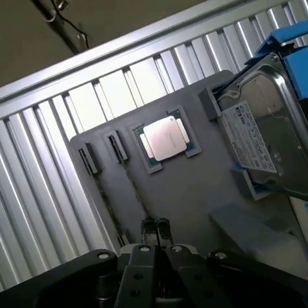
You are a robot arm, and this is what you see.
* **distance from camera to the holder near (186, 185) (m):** 0.293
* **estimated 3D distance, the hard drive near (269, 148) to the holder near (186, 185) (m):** 0.117
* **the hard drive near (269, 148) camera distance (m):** 0.195
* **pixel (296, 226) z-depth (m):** 0.308
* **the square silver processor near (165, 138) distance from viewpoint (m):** 0.278
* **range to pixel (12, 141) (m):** 0.299
